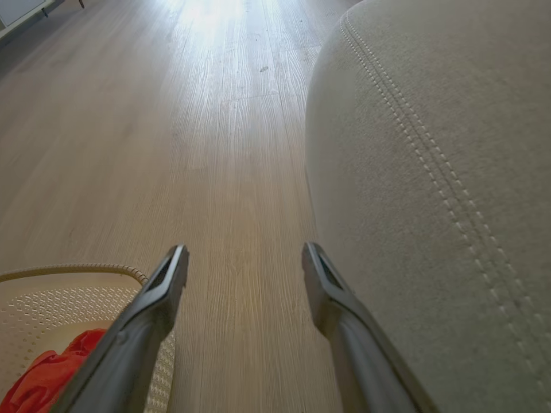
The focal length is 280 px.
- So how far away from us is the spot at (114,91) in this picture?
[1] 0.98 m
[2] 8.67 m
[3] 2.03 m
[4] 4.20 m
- [1] 0.98 m
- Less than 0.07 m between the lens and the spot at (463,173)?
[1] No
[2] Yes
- [1] No
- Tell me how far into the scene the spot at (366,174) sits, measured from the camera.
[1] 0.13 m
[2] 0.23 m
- [2] 0.23 m
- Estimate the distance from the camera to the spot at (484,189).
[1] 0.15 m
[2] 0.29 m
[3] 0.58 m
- [1] 0.15 m
